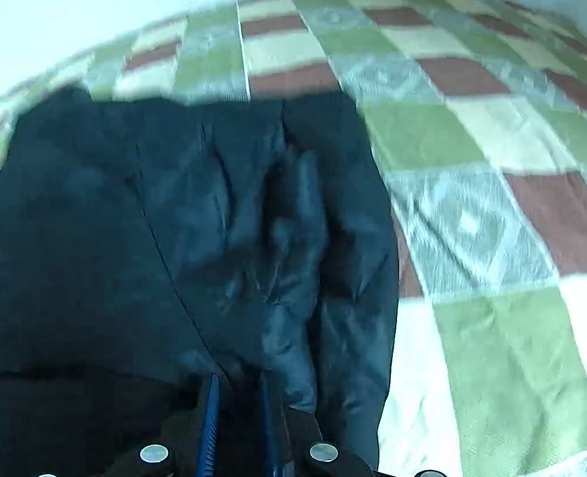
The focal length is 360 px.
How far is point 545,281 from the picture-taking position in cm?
18.9

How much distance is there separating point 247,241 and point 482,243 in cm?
15.6

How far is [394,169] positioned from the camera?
0.267 meters

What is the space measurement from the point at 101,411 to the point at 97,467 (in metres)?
0.023

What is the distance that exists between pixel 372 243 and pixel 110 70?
56.8 centimetres

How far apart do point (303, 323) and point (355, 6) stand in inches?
23.30

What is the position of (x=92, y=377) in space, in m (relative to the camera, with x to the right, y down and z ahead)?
(-0.078, 0.053, 0.115)

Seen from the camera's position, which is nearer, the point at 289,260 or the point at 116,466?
the point at 116,466

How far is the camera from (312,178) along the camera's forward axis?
0.173m

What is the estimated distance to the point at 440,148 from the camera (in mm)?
278

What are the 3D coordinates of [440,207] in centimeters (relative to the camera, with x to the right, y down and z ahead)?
(10.4, -2.4, 23.8)

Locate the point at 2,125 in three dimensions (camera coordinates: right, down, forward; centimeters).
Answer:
(-56.5, -26.2, 51.9)

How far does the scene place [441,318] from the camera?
0.610 feet

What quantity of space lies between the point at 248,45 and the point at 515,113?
351 millimetres

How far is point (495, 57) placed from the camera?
0.383m

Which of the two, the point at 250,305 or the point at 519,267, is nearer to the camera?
the point at 250,305

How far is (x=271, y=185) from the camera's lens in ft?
0.573

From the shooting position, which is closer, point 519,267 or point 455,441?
point 455,441

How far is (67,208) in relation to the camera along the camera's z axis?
158mm

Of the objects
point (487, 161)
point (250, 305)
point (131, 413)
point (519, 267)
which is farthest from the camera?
point (487, 161)

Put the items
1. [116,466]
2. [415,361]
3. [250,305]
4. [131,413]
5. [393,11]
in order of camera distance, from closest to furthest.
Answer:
[116,466]
[131,413]
[250,305]
[415,361]
[393,11]

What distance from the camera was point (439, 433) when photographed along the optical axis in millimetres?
146
